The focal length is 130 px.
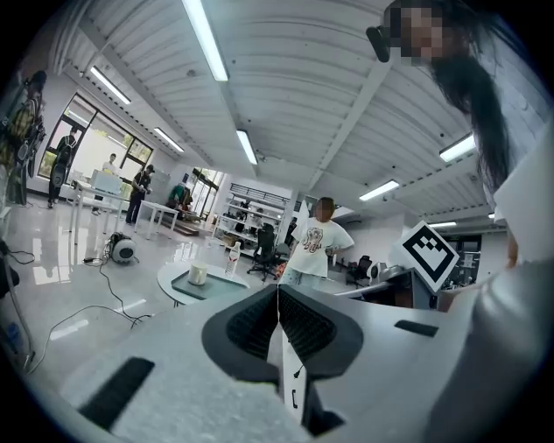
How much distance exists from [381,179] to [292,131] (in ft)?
7.518

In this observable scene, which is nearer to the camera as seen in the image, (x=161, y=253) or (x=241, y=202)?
(x=161, y=253)

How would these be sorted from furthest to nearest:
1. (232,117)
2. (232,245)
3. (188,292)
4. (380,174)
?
(232,245)
(380,174)
(232,117)
(188,292)

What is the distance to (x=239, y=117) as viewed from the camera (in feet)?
6.944

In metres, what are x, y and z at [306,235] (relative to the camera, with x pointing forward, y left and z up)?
(1.379, -0.316, -0.144)

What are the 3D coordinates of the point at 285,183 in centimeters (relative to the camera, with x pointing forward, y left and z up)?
(454.4, -30.8, 134.5)

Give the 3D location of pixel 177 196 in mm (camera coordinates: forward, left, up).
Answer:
(4533, 3997, 997)

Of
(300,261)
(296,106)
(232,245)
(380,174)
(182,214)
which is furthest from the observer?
(182,214)

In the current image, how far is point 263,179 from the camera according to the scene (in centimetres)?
459.6

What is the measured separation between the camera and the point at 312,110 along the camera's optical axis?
1.621 meters

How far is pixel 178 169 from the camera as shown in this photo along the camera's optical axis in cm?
455.7

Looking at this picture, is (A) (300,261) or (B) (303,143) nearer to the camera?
(A) (300,261)

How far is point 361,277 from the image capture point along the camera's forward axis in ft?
12.813

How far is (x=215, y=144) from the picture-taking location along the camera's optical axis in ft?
10.820

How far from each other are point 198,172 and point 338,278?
684.3 cm

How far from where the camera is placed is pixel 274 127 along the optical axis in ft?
7.268

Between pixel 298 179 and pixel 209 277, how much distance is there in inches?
160.19

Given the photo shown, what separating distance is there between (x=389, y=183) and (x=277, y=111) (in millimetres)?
2374

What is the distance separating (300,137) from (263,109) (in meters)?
0.851

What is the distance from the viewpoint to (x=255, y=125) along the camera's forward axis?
228.2cm

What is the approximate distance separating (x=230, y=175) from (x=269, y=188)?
1593 millimetres

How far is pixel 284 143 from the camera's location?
262.9cm

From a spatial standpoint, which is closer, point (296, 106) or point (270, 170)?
point (296, 106)
